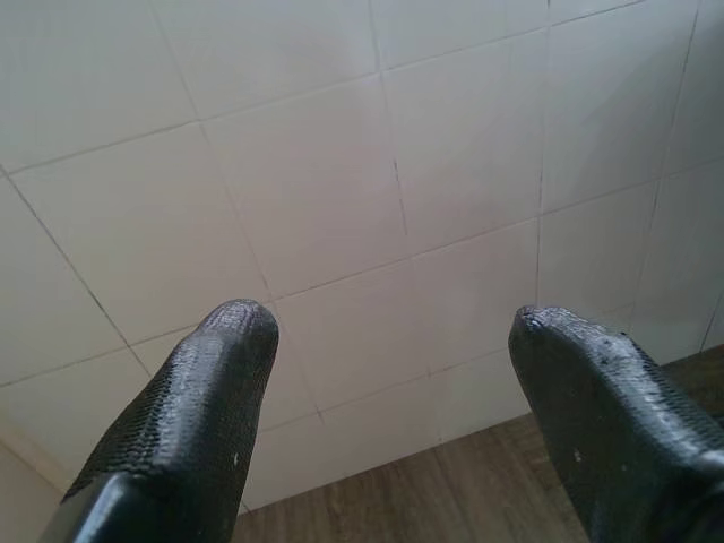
How far away does the spot at (218, 276) sit from the point where this was shot? Answer in inches. No need to be exact. Reply in plain English. The spot at (218, 276) sits about 23 in away.
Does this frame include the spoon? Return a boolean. false
